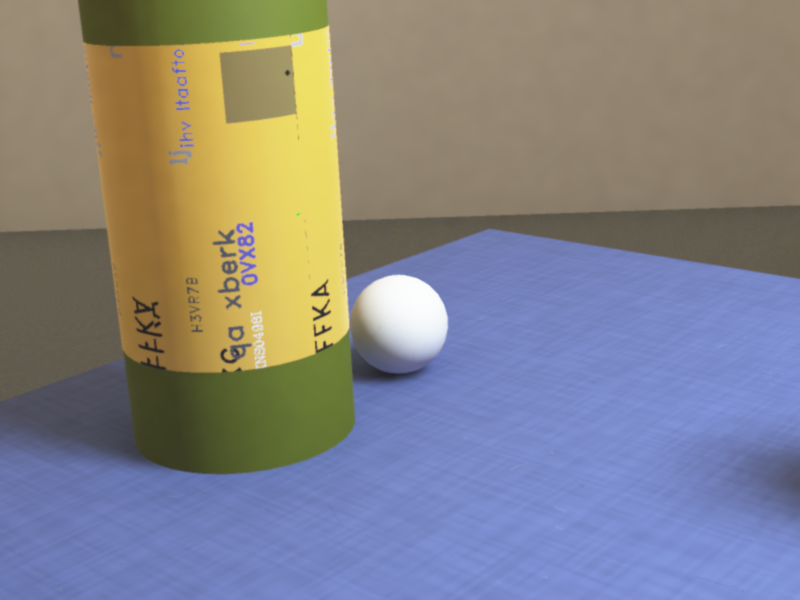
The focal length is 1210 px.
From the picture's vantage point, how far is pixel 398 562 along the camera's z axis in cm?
37.7

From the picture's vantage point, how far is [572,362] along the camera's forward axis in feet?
1.75

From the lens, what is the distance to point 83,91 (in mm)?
3757

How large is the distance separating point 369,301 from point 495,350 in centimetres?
7.2

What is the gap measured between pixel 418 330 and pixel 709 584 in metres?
0.19

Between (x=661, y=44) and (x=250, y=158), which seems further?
(x=661, y=44)

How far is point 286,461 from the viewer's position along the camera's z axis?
0.45 m

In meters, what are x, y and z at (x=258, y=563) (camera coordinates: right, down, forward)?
(-0.045, 0.083, 0.381)

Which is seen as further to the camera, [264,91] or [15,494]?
[15,494]

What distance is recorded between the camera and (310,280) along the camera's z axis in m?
0.44

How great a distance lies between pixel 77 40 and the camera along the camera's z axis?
3.71 m

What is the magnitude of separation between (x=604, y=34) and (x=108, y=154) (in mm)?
3328

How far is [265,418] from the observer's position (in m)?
0.44

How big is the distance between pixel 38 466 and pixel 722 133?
343.2 cm

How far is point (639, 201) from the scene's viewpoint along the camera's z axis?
3.74 m

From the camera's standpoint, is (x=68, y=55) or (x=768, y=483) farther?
(x=68, y=55)

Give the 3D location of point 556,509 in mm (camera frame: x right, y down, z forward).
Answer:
(52, 70, 405)

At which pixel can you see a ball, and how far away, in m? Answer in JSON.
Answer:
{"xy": [398, 324], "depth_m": 0.508}
